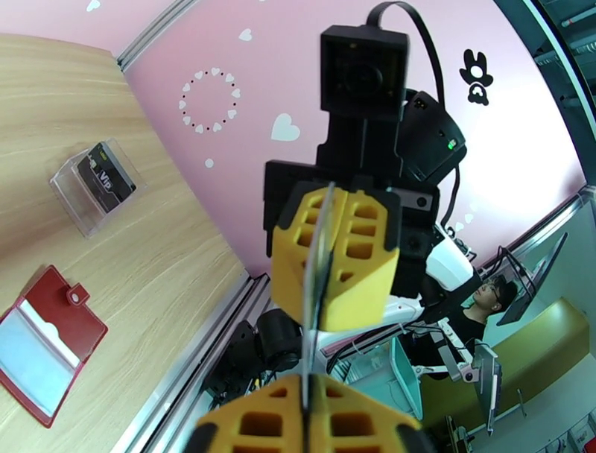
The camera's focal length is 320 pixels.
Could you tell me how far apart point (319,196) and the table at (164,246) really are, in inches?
It comes to 16.9 in.
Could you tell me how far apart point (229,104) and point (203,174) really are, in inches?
It comes to 7.3 in.
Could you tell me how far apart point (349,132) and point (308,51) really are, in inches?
It comes to 22.7 in.
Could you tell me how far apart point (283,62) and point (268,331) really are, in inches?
It comes to 22.8 in.
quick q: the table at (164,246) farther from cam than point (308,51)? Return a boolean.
false
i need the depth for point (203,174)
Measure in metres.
The camera is 0.741 m from point (203,174).
